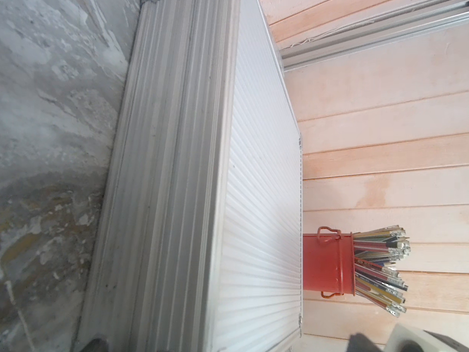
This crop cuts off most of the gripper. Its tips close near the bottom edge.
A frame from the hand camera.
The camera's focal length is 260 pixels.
* **approach-axis distance from the jaw tips to the silver ribbed case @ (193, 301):** 0.2 inches
* **the silver ribbed case side relative to gripper (left/right):** left
